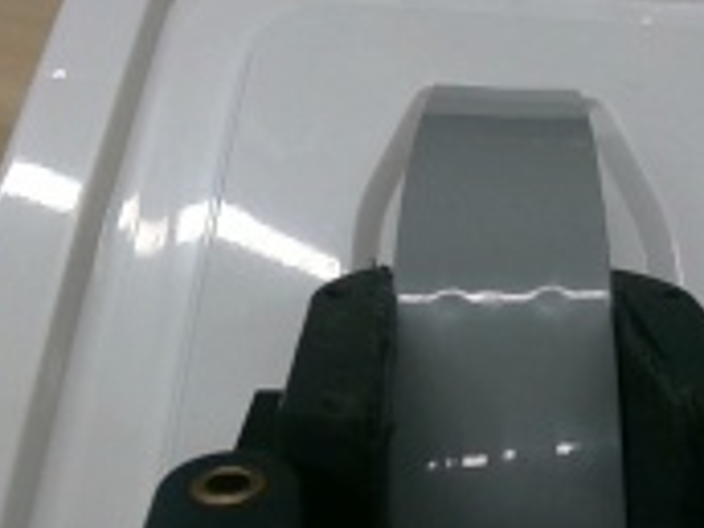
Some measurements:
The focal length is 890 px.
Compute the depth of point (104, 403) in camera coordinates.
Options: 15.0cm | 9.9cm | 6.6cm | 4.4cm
15.0cm

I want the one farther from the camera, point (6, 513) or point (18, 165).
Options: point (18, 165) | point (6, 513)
point (18, 165)

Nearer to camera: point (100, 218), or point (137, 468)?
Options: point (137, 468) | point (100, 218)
point (137, 468)

